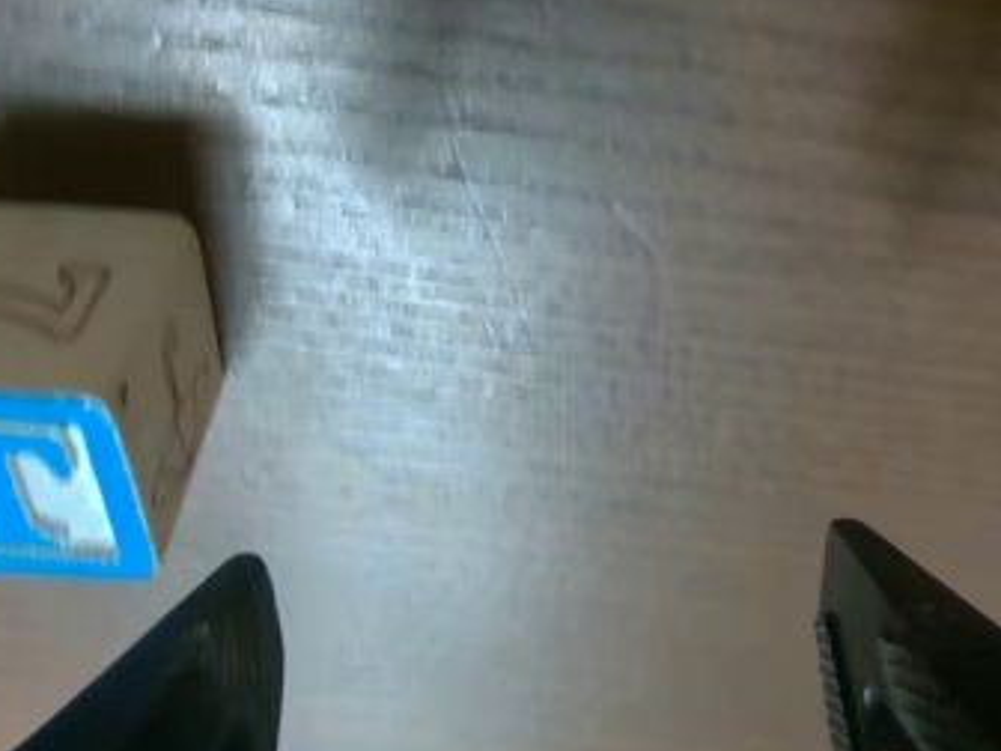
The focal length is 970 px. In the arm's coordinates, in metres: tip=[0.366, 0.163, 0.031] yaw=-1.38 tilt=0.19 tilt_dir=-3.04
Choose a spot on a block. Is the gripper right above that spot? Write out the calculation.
Block: at (16, 388)
Spot straight below the gripper: (527, 351)
Gap right in the image ≈ -0.048 m
Gap up in the image ≈ 0.020 m, ignoring height (the point only appears below the landing spot because of the viewpoint)
Image right, in the arm's axes = (cos(yaw), sin(yaw)) = (cos(-1.38), sin(-1.38)) = (0.190, -0.982)
Image up, in the arm's axes = (-sin(yaw), cos(yaw)) = (0.982, 0.190)
Move = gap right · image right + gap up · image up = -0.048 · (0.190, -0.982) + 0.020 · (0.982, 0.190) = (0.011, 0.051) m
New position = tip + move = (0.366, 0.163) + (0.011, 0.051) = (0.377, 0.214) m
Distance to move = √(0.011² + 0.051²) = 0.052 m
Lined up (within 0.02 m)? 0.052 ≥ 0.02, so no
